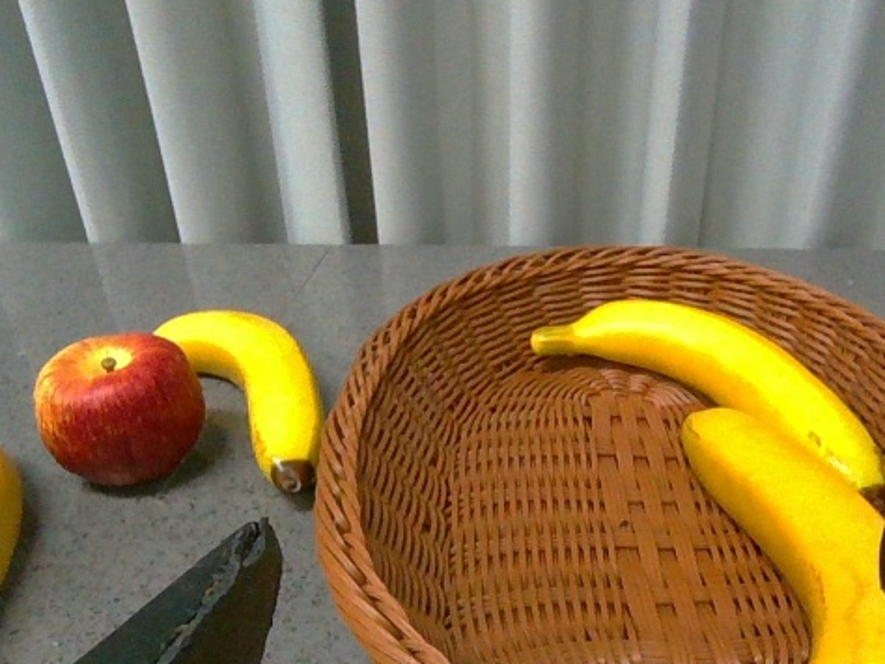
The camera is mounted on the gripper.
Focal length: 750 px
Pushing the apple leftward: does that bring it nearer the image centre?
No.
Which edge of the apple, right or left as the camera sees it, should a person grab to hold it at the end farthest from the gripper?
Left.
